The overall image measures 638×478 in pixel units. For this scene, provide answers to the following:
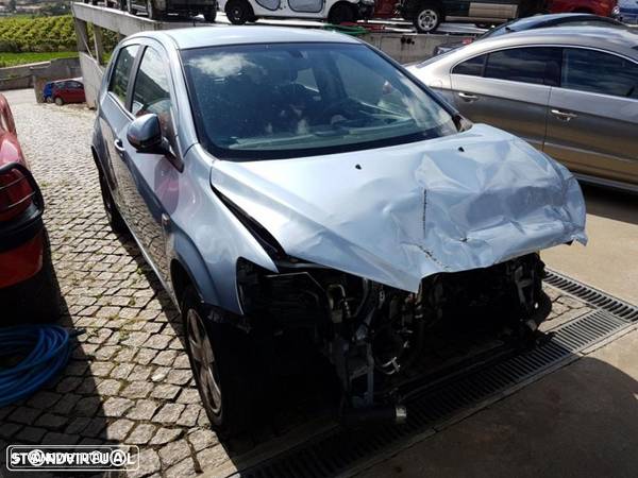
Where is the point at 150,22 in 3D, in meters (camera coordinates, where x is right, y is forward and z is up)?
(-4.14, 12.89, 5.32)

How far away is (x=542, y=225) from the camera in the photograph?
230cm

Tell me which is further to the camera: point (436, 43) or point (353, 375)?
point (436, 43)

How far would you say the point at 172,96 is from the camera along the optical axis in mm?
2793

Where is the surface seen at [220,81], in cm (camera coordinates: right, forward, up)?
(-54, 286, 86)

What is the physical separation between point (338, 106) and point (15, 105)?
3209 centimetres

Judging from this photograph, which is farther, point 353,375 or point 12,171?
point 12,171

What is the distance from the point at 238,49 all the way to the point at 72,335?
2.08 m

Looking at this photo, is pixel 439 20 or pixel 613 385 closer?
pixel 613 385

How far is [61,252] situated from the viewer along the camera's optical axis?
187 inches

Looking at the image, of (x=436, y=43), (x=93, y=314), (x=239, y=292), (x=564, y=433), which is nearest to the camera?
(x=239, y=292)

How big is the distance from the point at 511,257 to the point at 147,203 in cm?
204

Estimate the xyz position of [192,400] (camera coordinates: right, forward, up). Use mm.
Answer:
(-681, 2832, -876)

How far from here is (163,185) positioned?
2766mm

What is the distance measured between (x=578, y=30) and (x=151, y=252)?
16.4 ft

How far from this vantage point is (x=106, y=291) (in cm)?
401

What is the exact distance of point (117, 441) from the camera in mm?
2588

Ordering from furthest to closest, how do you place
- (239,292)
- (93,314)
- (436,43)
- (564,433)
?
(436,43), (93,314), (564,433), (239,292)

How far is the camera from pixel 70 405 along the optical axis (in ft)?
9.35

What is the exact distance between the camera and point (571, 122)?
539cm

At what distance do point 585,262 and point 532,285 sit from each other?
1.99m

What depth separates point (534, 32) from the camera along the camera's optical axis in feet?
18.9

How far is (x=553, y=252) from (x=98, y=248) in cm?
407
